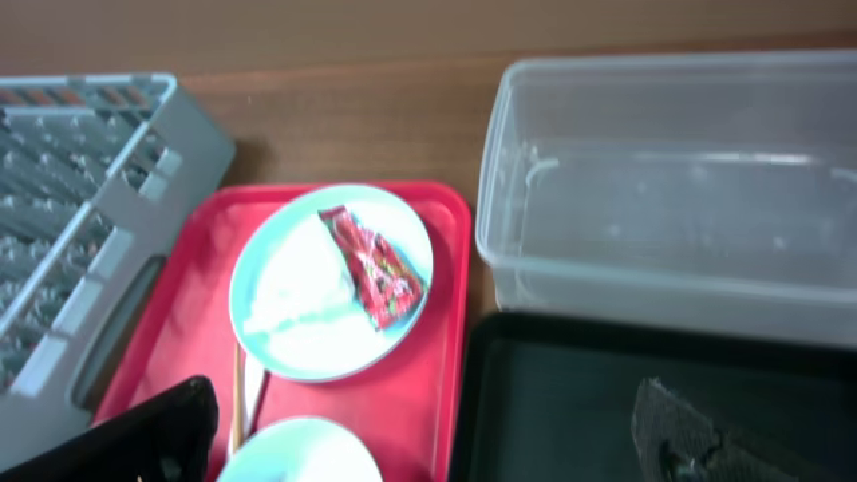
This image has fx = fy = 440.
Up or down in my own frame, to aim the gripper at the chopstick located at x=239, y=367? Go down.
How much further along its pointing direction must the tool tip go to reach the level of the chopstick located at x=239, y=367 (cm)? The chopstick located at x=239, y=367: 21.3 cm.
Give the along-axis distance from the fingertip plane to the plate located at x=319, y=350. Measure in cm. Approx. 21.6 cm.
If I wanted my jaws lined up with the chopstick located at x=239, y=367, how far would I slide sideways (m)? From here, 0.157 m to the left.
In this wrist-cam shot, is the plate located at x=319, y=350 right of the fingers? No.
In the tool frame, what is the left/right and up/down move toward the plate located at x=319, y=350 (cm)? Shift 8.8 cm to the left and 16.0 cm down.
